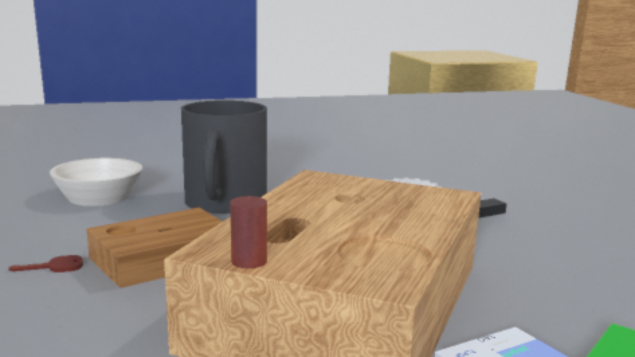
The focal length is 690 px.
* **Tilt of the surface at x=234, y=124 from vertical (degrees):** 0 deg
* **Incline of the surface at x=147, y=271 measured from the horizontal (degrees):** 90 deg
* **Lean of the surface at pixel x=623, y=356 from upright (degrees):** 90 deg
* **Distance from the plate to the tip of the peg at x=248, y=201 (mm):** 35 mm
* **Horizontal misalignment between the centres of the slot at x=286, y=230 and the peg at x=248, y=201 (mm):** 54 mm
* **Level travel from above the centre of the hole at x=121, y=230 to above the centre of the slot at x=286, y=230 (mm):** 156 mm
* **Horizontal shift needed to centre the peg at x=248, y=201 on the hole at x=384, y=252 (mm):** 79 mm
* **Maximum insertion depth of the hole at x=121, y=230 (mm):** 4 mm
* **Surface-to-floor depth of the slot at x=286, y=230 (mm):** 13 mm
